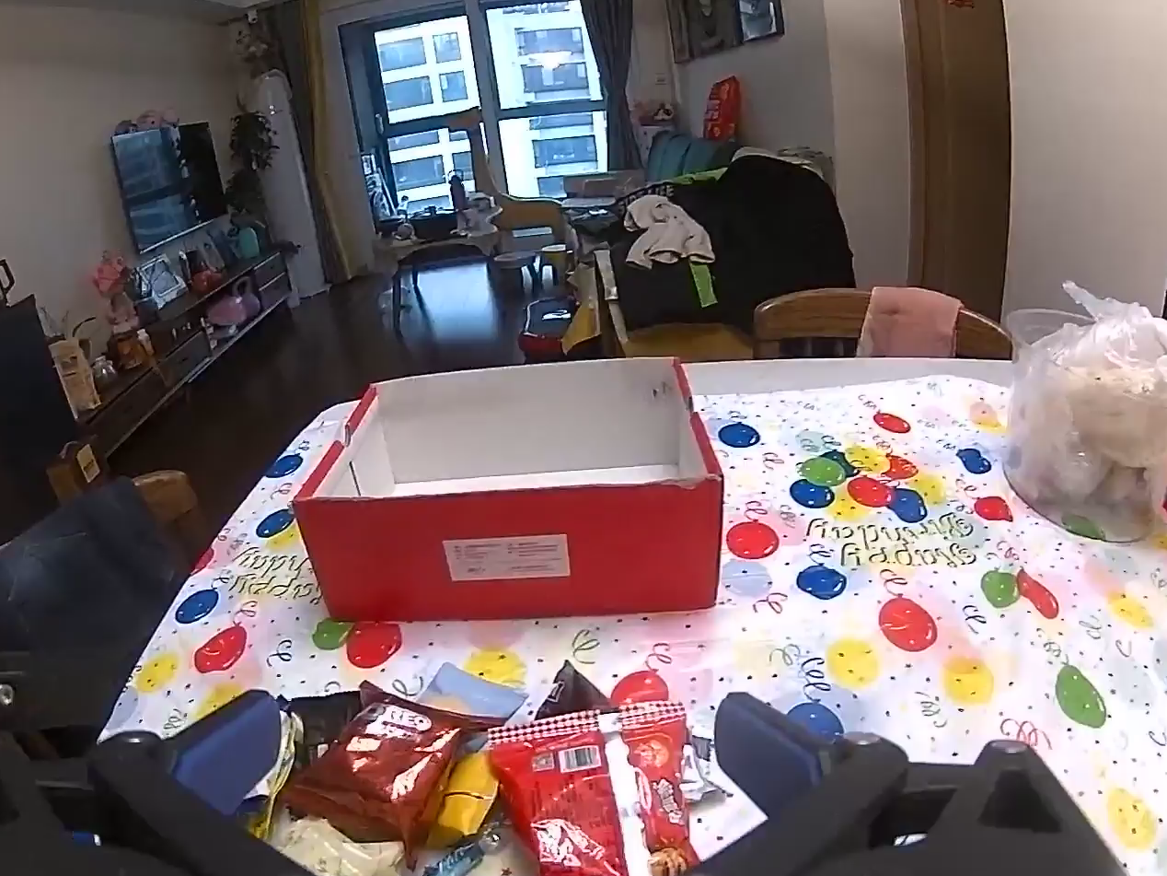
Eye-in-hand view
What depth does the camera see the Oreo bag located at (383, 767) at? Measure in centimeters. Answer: around 32.1 centimeters
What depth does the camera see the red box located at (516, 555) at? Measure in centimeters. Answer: around 45.0 centimeters
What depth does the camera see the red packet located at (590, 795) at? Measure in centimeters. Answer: around 30.7 centimeters
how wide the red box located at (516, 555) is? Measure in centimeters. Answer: around 27.6 centimeters
